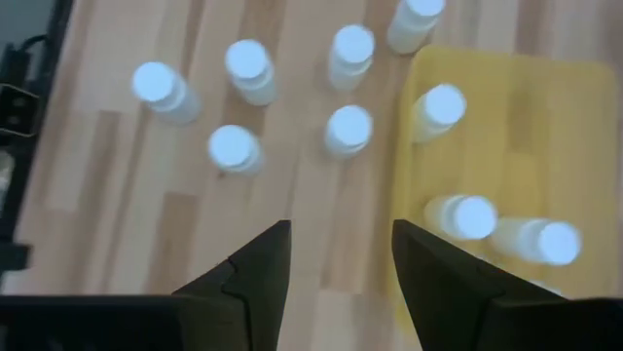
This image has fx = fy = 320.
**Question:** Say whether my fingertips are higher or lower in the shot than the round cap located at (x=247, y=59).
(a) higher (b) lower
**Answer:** (b)

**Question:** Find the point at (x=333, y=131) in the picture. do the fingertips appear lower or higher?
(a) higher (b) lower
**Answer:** (b)

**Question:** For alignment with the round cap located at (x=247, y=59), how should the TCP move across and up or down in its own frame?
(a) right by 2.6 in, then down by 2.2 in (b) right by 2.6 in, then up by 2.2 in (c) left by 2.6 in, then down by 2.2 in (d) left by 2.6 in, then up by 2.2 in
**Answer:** (d)

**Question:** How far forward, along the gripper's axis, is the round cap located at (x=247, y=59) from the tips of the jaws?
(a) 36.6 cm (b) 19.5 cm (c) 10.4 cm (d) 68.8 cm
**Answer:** (b)

